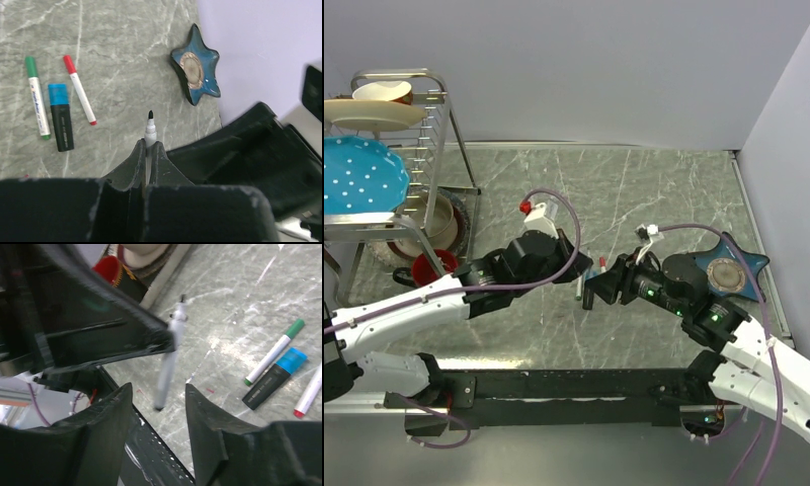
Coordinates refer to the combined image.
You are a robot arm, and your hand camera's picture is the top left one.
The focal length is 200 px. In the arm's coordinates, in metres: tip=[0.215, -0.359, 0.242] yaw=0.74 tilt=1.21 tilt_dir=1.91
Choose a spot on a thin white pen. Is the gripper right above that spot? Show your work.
Thin white pen: at (149, 132)
Where the gripper would land: (54, 148)
Offset right in the image ≈ -0.008 m (measured parallel to the ground, though from here the point appears right of the landing spot)
Offset up in the image ≈ 0.009 m
Image right, in the arm's axes = (cos(yaw), sin(yaw)) = (cos(0.74), sin(0.74)) = (0.738, 0.674)
Image up, in the arm's axes = (-sin(yaw), cos(yaw)) = (-0.674, 0.738)
Move = offset right * image right + offset up * image up = -0.008 * (0.738, 0.674) + 0.009 * (-0.674, 0.738) = (-0.012, 0.001) m
Target = tip + move = (0.215, -0.359) + (-0.012, 0.001) = (0.203, -0.358) m
Distance to move = sqrt((-0.012)^2 + 0.001^2) = 0.012 m
Lined up (within 0.02 m)? 0.012 < 0.02, so yes
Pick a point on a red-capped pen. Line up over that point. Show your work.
Red-capped pen: at (81, 92)
Where the gripper would land: (54, 148)
Offset right in the image ≈ 0.030 m
Offset up in the image ≈ 0.095 m
Image right, in the arm's axes = (cos(yaw), sin(yaw)) = (cos(0.74), sin(0.74)) = (0.738, 0.674)
Image up, in the arm's axes = (-sin(yaw), cos(yaw)) = (-0.674, 0.738)
Move = offset right * image right + offset up * image up = 0.030 * (0.738, 0.674) + 0.095 * (-0.674, 0.738) = (-0.042, 0.090) m
Target = tip + move = (0.215, -0.359) + (-0.042, 0.090) = (0.173, -0.269) m
Distance to move = sqrt((-0.042)^2 + 0.090^2) = 0.099 m
Lined up before the move (within 0.02 m)? 0.099 >= 0.02, so no
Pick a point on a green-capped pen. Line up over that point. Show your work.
Green-capped pen: at (38, 101)
Where the gripper would land: (54, 148)
Offset right in the image ≈ -0.032 m
Offset up in the image ≈ 0.069 m
Image right, in the arm's axes = (cos(yaw), sin(yaw)) = (cos(0.74), sin(0.74)) = (0.738, 0.674)
Image up, in the arm's axes = (-sin(yaw), cos(yaw)) = (-0.674, 0.738)
Move = offset right * image right + offset up * image up = -0.032 * (0.738, 0.674) + 0.069 * (-0.674, 0.738) = (-0.070, 0.029) m
Target = tip + move = (0.215, -0.359) + (-0.070, 0.029) = (0.145, -0.330) m
Distance to move = sqrt((-0.070)^2 + 0.029^2) = 0.076 m
Lined up before the move (within 0.02 m)? 0.076 >= 0.02, so no
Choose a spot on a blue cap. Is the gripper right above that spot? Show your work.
Blue cap: at (58, 94)
Where the gripper would land: (54, 148)
Offset right in the image ≈ -0.007 m (measured parallel to the ground, though from here the point appears right of the landing spot)
Offset up in the image ≈ 0.082 m
Image right, in the arm's axes = (cos(yaw), sin(yaw)) = (cos(0.74), sin(0.74)) = (0.738, 0.674)
Image up, in the arm's axes = (-sin(yaw), cos(yaw)) = (-0.674, 0.738)
Move = offset right * image right + offset up * image up = -0.007 * (0.738, 0.674) + 0.082 * (-0.674, 0.738) = (-0.060, 0.056) m
Target = tip + move = (0.215, -0.359) + (-0.060, 0.056) = (0.155, -0.303) m
Distance to move = sqrt((-0.060)^2 + 0.056^2) = 0.082 m
Lined up (within 0.02 m)? 0.082 >= 0.02, so no
